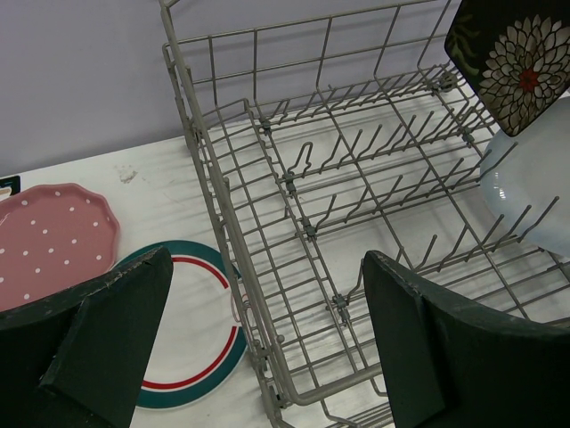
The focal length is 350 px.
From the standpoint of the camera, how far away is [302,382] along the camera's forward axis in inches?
16.28

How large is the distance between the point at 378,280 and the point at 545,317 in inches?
18.95

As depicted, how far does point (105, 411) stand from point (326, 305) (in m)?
0.38

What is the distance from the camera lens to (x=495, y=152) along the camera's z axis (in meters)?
0.48

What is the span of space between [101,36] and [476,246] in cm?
54.4

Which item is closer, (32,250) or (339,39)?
(32,250)

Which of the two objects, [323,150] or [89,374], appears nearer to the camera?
[89,374]

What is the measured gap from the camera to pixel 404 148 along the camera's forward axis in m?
0.56

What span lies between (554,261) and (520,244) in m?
0.05

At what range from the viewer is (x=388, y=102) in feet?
1.99

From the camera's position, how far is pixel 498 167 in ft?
1.59

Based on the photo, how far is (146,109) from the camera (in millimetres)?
507

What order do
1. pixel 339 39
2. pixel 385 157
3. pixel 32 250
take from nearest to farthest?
pixel 32 250, pixel 339 39, pixel 385 157

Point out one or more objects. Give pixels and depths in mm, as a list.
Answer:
- dark floral plate [517,62]: 415 mm

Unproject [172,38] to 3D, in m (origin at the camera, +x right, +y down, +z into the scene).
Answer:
(-0.105, -0.177, 0.343)

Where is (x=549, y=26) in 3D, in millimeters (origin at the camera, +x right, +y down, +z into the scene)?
(291, -206, 373)

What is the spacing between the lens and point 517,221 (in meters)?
0.46

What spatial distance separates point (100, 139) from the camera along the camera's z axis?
0.53 m
